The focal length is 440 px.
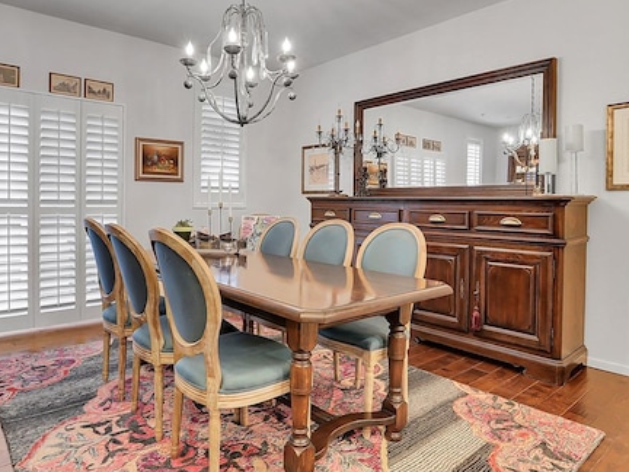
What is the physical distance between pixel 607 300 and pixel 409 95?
2.27 meters

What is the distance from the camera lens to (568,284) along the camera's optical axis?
10.1 feet

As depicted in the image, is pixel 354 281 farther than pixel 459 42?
No

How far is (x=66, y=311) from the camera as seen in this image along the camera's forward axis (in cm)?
383

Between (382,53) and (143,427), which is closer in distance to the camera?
(143,427)

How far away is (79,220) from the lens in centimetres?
385

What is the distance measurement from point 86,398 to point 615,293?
345 centimetres

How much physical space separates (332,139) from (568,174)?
6.81ft

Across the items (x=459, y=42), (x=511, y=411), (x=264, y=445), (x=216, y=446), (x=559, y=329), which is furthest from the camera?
(x=459, y=42)

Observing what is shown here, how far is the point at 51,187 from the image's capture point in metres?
3.66

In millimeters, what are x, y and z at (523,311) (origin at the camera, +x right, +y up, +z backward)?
(1389, -496, -3132)

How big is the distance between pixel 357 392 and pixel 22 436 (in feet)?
5.81

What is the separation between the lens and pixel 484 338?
3339mm

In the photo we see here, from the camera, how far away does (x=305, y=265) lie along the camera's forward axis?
2553 mm

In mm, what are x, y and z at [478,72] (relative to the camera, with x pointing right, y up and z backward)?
(1339, 1363, -3710)

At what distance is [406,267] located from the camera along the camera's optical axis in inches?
94.7

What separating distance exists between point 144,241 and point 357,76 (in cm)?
280

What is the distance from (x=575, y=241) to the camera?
10.1ft

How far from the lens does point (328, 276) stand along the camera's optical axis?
2.22m

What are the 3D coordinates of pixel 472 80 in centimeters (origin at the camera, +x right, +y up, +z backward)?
(130, 130, -372)

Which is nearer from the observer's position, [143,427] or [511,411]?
[143,427]

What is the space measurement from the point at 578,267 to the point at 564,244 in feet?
1.25

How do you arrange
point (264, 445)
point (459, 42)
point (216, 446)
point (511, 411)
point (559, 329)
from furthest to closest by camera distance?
point (459, 42) → point (559, 329) → point (511, 411) → point (264, 445) → point (216, 446)
